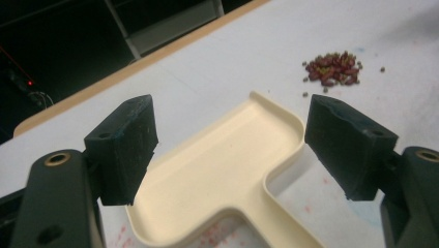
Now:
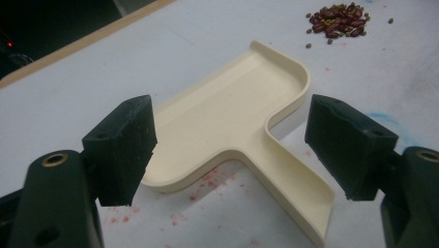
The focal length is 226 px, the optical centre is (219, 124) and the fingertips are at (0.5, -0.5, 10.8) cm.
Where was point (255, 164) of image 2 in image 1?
[253, 224]
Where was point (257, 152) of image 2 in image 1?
[255, 209]
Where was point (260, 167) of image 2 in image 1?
[257, 227]
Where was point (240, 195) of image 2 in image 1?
out of view
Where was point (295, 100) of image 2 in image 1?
[294, 153]
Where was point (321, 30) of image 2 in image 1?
[317, 78]
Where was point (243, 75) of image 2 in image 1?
[243, 126]
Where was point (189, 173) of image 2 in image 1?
[189, 232]
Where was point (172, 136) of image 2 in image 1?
[174, 190]
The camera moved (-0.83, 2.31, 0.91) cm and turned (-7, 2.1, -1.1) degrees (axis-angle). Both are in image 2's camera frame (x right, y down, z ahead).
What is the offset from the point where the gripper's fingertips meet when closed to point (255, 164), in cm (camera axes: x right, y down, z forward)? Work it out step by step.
Match in image 1: (253, 224)
Lens distortion: small
Without the rotation = (253, 224) rotated by (7, -2.1, 1.1) degrees = (242, 193)
Parallax in y = 193 - 164 = 29 px
Pixels from centre = 193 - 124 = 69 px
Depth = (focal length * move down - pixels from centre * move ahead) / parallax = (226 * 2.31 - 69 * 0.91) / 29 = (522.06 - 62.79) / 29 = 459.27 / 29 = 15.8 cm
Right of the camera = (x - centre x) * depth / focal length = (255 - 219) * 15.8 / 226 = 2.5 cm
Down from the camera = (y - centre y) * depth / focal length = (164 - 124) * 15.8 / 226 = 2.8 cm
From the fingertips = (right, down, depth) - fingertips = (2.5, 2.8, 15.8) - (0.5, -0.5, 10.8) = (2.0, 3.3, 5.0) cm
Between the fingers? no
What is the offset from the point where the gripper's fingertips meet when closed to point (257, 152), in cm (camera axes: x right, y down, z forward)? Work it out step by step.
Match in image 1: (255, 209)
Lens distortion: small
Without the rotation = (255, 209) rotated by (7, -2.1, 1.1) degrees = (244, 179)
Parallax in y = 179 - 152 = 27 px
Pixels from centre = 179 - 124 = 55 px
Depth = (focal length * move down - pixels from centre * move ahead) / parallax = (226 * 2.31 - 55 * 0.91) / 27 = (522.06 - 50.05) / 27 = 472.01 / 27 = 17.5 cm
Right of the camera = (x - centre x) * depth / focal length = (257 - 219) * 17.5 / 226 = 2.9 cm
Down from the camera = (y - centre y) * depth / focal length = (152 - 124) * 17.5 / 226 = 2.2 cm
From the fingertips = (right, down, depth) - fingertips = (2.9, 2.2, 17.5) - (0.5, -0.5, 10.8) = (2.4, 2.7, 6.7) cm
Between the fingers? no
